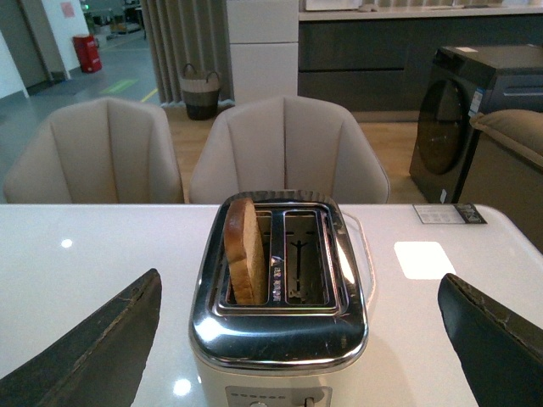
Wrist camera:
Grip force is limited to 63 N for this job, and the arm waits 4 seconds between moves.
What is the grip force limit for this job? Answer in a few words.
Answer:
63 N
At what distance from the camera does the bread at [244, 252] appear? (Unit: mm) No need to be exact. Write numbers in words.
Answer:
three hundred nine millimetres
Report the depth value at pixel [183, 365]. (Unit: mm) No need to be exact. Write numbers in words.
Answer:
four hundred forty-eight millimetres
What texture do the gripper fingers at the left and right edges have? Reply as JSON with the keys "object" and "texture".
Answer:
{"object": "gripper fingers", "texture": "ridged"}
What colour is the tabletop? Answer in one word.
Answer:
White
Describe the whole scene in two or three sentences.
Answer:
A shiny metal-topped toaster with a slice of bread in one slot stands on a white table. Padded chairs are on the far side of the table, with cabinets and a dark appliance behind them. Dark gripper fingers come in from the left and right edges.
Between the small card at [450, 214] and the toaster at [280, 326], how far is it? (Unit: mm) No need to be exact. Write numbers in words.
Answer:
six hundred three millimetres
